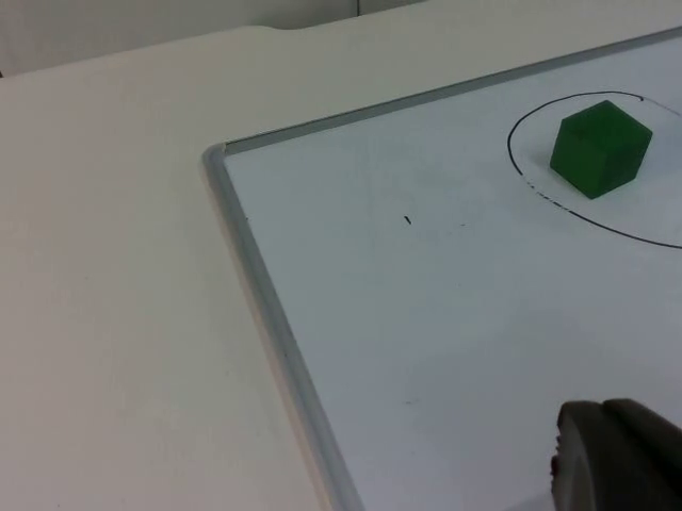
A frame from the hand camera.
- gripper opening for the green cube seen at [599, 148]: 7.8 cm
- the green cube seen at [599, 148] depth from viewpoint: 50.2 cm
